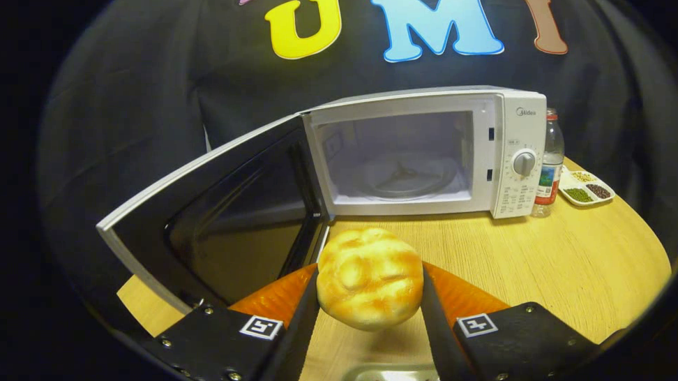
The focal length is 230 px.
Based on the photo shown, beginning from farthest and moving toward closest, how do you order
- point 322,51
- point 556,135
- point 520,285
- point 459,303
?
point 322,51, point 556,135, point 520,285, point 459,303

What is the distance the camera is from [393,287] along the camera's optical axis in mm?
107

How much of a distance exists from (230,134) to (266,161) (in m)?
0.777

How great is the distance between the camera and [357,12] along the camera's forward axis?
496 mm

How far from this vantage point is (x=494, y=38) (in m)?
0.373

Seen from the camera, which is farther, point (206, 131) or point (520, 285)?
point (206, 131)

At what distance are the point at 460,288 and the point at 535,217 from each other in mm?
364

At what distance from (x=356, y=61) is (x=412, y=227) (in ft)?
1.879

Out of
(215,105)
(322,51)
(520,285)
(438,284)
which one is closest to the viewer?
(438,284)

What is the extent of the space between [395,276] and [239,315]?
8.0 cm

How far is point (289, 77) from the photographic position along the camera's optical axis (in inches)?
27.11

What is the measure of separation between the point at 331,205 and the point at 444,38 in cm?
59.1

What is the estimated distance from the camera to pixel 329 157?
0.415 meters

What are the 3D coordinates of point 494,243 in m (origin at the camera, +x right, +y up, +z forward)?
(0.243, -0.102, 0.294)

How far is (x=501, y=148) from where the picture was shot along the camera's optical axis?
0.879ft

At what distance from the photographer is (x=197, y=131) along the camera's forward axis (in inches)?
33.33

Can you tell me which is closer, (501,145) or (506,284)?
(506,284)

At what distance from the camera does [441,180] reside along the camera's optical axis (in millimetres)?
418

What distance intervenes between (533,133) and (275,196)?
1.214ft

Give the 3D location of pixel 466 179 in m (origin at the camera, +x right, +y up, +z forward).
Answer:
(0.234, 0.020, 0.373)

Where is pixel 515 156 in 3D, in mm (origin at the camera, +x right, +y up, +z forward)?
(259, 55, 262)

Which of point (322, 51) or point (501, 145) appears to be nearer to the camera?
point (501, 145)

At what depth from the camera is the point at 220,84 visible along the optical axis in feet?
2.521
